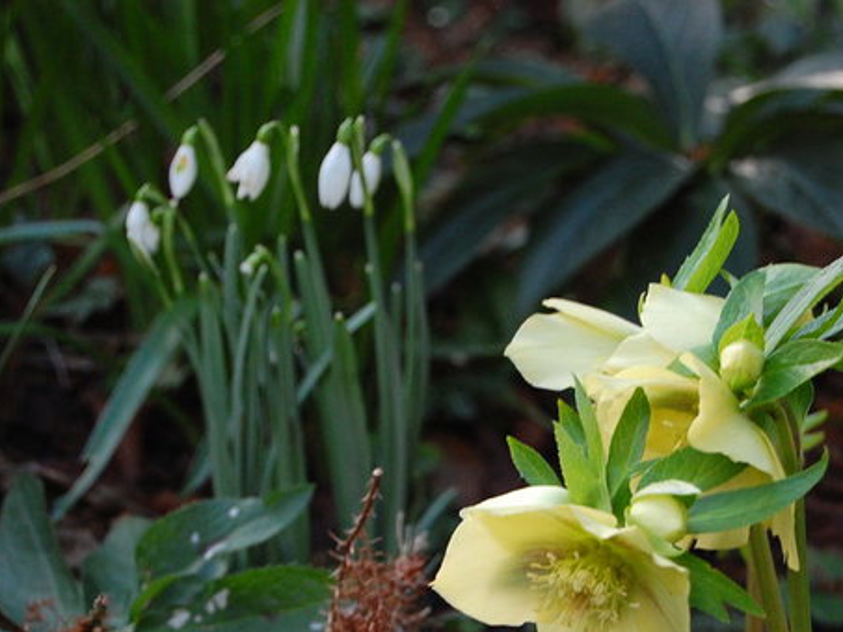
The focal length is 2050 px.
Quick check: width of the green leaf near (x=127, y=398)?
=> It's about 1.0cm across.
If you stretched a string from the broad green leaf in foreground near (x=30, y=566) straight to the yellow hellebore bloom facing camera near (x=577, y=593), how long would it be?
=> Straight line: 23.3cm.
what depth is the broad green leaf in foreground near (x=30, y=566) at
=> I'd say 60.2cm.
